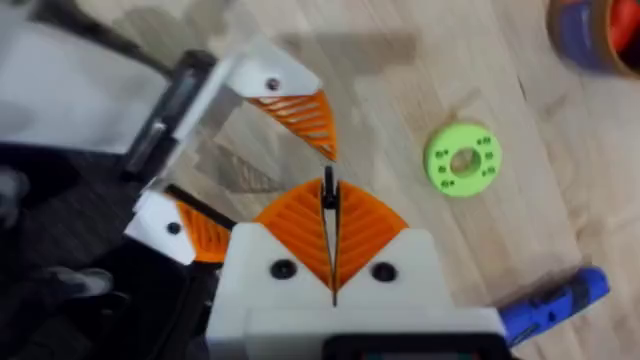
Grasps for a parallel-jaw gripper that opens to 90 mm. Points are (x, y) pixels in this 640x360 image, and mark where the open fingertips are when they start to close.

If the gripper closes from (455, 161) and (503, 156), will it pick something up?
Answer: Yes

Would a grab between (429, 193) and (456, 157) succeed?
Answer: Yes

